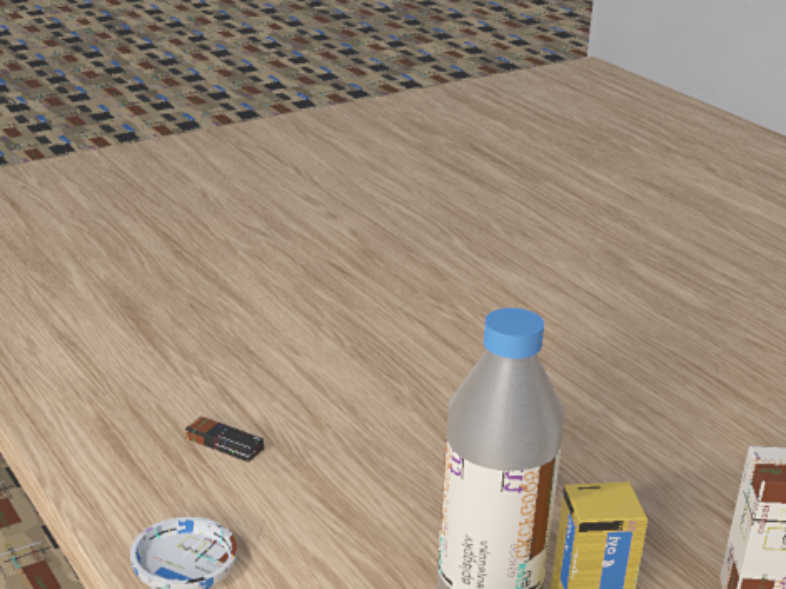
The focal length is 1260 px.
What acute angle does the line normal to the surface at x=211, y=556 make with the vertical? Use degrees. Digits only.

0

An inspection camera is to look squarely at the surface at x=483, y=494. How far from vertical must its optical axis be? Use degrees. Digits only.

90

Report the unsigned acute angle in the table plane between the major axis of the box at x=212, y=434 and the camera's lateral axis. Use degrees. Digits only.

30

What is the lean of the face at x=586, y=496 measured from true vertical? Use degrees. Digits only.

90

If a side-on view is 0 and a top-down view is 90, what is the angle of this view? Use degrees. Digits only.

27

